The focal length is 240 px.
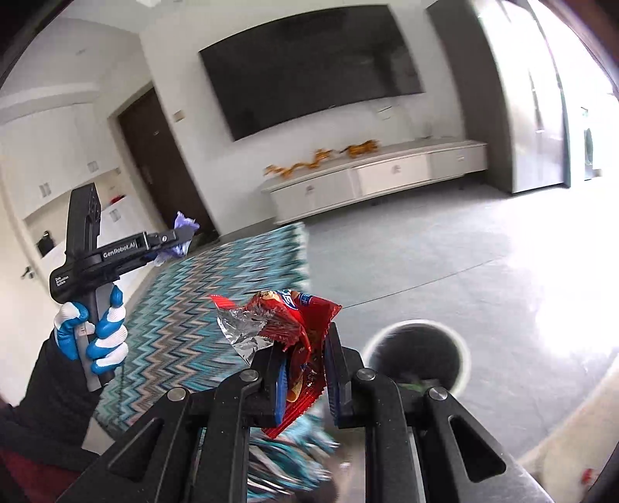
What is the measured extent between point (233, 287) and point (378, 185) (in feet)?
4.618

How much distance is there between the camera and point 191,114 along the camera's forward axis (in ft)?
4.805

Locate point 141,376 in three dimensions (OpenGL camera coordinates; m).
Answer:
(-0.338, -0.220, -0.367)

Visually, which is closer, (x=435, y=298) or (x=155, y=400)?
(x=155, y=400)

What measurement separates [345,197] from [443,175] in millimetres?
810

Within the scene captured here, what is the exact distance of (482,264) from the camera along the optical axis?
0.915 meters

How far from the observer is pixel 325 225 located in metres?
1.723

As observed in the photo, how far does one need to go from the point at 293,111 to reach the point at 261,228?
3.262ft

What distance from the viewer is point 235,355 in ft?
1.160

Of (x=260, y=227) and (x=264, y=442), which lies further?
(x=260, y=227)

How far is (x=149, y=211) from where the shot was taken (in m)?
2.394

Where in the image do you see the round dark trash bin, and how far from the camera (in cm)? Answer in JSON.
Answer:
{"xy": [418, 356], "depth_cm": 55.8}

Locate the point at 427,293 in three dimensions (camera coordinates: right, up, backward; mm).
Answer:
(520, -101, -918)

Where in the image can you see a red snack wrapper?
[286, 317]

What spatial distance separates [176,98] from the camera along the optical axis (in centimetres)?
136.2

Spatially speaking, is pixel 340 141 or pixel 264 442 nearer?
pixel 264 442

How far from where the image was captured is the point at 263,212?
77.59 inches

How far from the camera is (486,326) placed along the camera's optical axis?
0.674 m

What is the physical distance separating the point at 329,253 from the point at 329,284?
0.919ft

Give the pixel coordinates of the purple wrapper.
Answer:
[181, 218]
